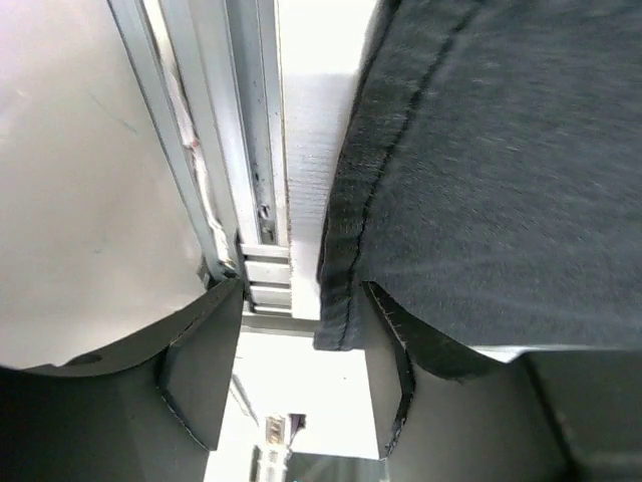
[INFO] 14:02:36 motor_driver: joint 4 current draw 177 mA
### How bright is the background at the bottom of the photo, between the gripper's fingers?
It is very bright, with parts washed out to white.

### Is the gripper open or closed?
It is open

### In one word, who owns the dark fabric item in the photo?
Unknown

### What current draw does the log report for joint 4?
177 mA

